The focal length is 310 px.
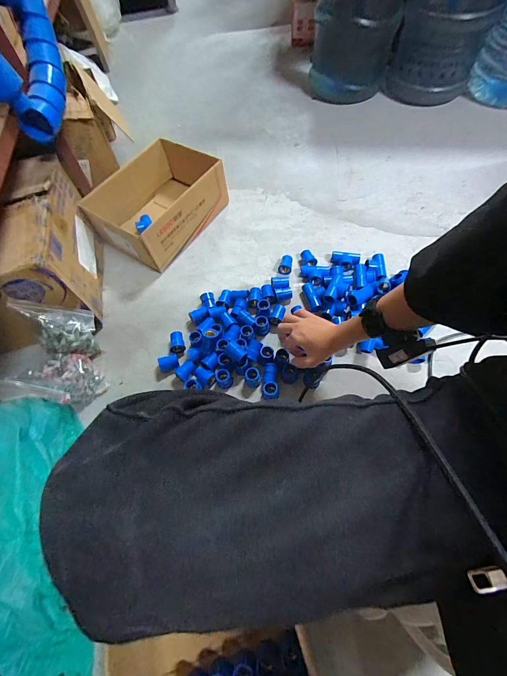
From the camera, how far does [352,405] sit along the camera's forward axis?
22.1 centimetres

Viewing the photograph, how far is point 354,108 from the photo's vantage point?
1.035 metres

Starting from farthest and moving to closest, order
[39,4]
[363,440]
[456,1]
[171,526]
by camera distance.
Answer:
[456,1]
[39,4]
[363,440]
[171,526]

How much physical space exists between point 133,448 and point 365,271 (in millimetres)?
657

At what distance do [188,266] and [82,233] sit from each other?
0.244 metres

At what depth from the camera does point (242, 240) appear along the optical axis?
0.781 m

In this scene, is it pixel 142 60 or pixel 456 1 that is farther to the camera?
pixel 142 60

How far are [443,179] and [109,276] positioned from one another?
93.5 cm

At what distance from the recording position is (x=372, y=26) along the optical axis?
0.857 metres

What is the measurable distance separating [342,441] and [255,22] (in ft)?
6.694

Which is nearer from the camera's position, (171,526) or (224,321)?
(171,526)

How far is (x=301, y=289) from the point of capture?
27.48 inches

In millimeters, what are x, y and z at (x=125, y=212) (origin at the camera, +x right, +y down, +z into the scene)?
(-342, -335, 807)

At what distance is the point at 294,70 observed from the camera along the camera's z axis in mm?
1213

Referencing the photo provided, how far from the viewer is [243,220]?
820 millimetres

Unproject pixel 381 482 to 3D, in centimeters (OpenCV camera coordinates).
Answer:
(7.1, 8.0, 17.4)

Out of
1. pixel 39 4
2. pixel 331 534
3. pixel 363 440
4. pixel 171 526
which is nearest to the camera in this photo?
pixel 171 526

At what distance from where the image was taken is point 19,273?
489 millimetres

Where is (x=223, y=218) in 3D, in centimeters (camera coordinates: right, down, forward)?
(-8.1, -32.4, 82.0)

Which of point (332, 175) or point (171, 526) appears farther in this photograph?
point (332, 175)

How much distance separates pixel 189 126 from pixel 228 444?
116.5 cm

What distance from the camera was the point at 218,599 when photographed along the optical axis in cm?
14.0

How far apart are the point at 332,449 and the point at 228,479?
0.063 m
